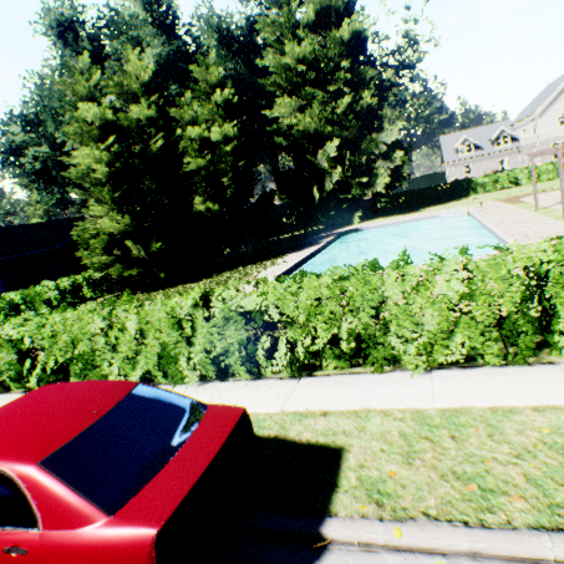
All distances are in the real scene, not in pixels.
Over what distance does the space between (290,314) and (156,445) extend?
3.65 m

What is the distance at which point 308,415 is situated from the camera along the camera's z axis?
584 cm

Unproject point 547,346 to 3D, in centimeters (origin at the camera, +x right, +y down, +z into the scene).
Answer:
(439, 106, 642)

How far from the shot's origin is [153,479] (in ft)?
10.8

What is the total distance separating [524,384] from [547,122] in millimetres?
54069

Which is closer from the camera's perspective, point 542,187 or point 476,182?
point 542,187

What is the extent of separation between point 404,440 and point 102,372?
6629 millimetres

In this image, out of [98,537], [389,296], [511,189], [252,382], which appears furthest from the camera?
[511,189]

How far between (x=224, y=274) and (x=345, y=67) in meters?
25.1

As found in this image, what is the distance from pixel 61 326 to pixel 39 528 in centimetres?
653

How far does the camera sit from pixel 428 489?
3941 millimetres

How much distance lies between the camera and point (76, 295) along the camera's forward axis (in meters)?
21.1

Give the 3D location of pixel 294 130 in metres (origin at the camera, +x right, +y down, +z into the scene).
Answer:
(1.28, -14.59, 37.92)

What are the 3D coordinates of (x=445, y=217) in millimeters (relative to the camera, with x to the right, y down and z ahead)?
(12826, -5097, 30592)

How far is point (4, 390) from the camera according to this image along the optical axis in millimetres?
10226

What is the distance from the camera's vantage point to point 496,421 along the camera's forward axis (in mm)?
4720

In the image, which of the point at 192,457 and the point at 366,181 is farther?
the point at 366,181

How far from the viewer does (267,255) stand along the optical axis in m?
27.3

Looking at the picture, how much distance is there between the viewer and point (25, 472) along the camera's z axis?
327 centimetres

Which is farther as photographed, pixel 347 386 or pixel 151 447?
pixel 347 386

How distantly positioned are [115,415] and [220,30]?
61.4 m

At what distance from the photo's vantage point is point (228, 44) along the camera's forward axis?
5417cm

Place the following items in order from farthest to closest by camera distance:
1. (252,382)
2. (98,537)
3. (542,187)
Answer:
(542,187) > (252,382) > (98,537)
